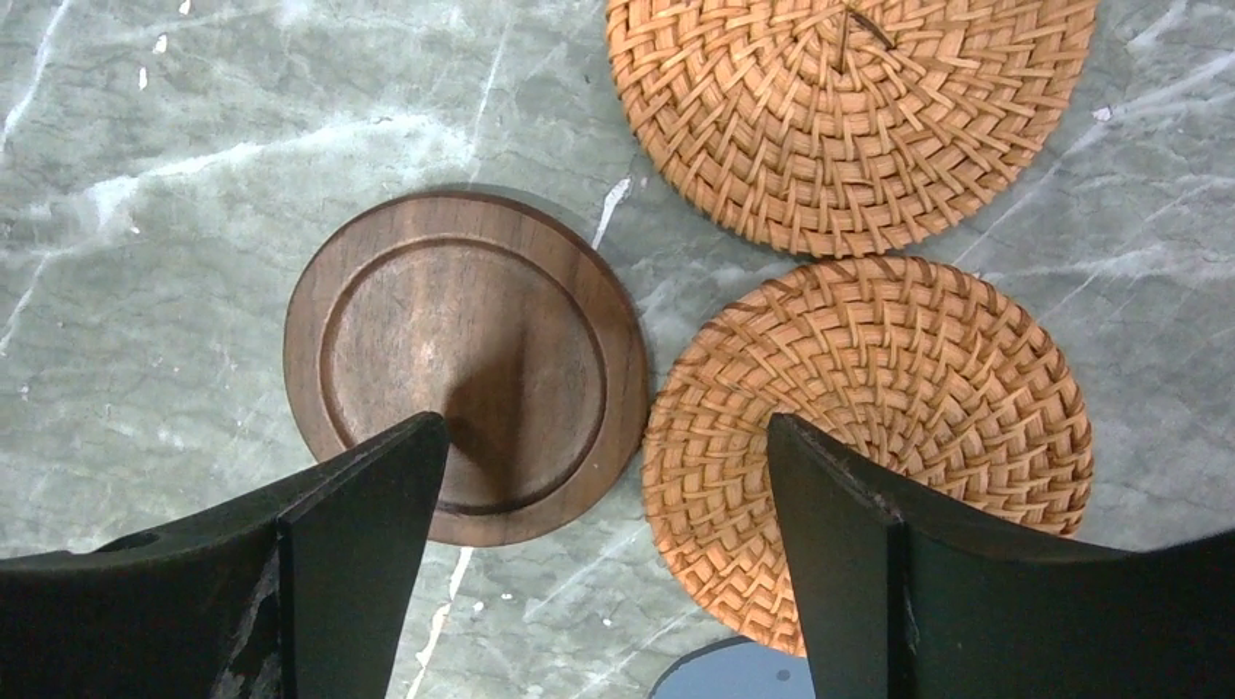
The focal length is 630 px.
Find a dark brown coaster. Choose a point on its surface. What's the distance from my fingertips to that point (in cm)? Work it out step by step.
Where the fingertips would meet: at (604, 426), depth ≈ 14.9 cm
Dark brown coaster: at (466, 366), depth ≈ 15.2 cm
Ahead = object depth - fingertip depth = 15.2 - 14.9 = 0.3 cm
Right of the fingertips ≈ -3.3 cm
Down from the fingertips ≈ -1.4 cm
Straight-line distance = √(ahead² + right² + down²) = √(0.3² + (-3.3)² + (-1.4)²) = 3.6 cm
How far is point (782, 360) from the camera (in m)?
0.14
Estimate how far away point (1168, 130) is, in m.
0.14
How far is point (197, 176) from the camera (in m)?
0.15
